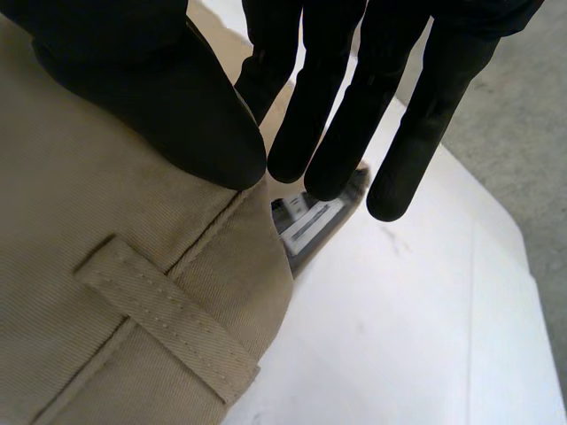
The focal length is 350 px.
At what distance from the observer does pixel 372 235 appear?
1.000 ft

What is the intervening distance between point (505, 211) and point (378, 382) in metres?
0.549

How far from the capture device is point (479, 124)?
593 mm

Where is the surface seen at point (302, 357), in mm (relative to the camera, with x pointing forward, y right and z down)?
(192, 12, 81)

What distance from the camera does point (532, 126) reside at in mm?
561

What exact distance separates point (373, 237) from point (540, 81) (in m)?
0.452

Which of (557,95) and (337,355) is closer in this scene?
(337,355)

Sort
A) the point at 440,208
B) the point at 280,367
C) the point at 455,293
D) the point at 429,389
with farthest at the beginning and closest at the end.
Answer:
the point at 440,208 → the point at 455,293 → the point at 429,389 → the point at 280,367

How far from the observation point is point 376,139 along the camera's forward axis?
1.444 feet

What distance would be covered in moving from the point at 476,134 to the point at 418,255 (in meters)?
0.385

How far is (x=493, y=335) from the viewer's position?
328 millimetres

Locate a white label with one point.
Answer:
(311,221)

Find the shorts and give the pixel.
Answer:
(106, 266)

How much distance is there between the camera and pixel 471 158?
623 mm

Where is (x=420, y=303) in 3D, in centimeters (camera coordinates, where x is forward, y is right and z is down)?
(28.7, 11.5, 7.7)

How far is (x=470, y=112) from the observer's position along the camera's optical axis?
0.592 m

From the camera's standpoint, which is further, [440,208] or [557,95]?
[557,95]

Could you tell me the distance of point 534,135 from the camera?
56.5cm

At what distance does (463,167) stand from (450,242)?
0.969 feet
